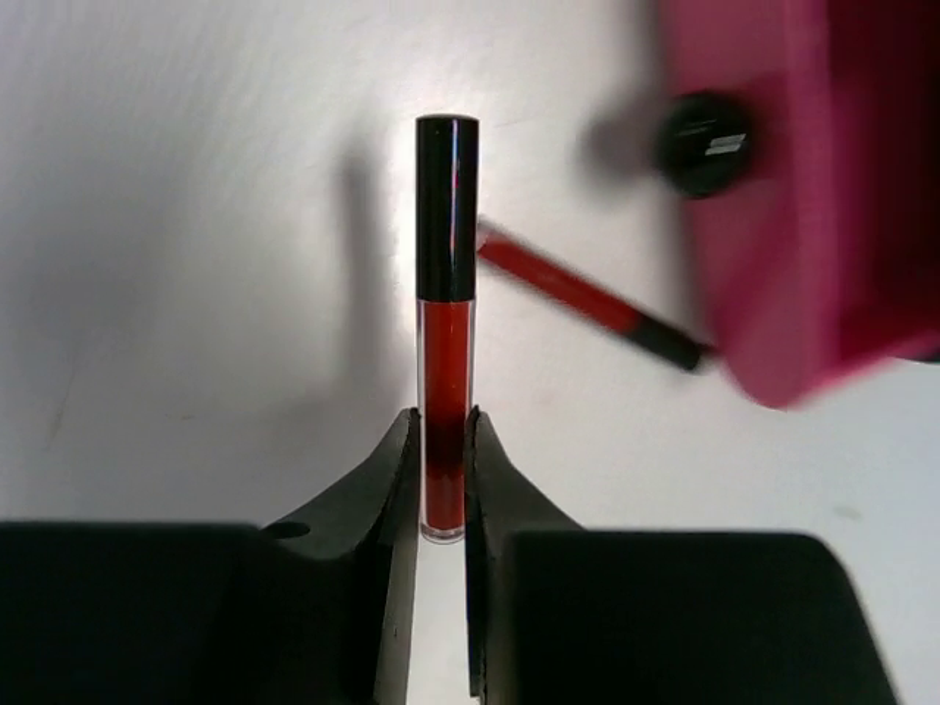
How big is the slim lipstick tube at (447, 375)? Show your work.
Actual size ≈ 10.0 cm
Opposite edges: (447, 115), (447, 541)
Size in pixels = 541 - 115 = 426 px
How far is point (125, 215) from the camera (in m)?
0.156
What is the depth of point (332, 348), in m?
0.184
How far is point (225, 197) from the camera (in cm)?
16.3
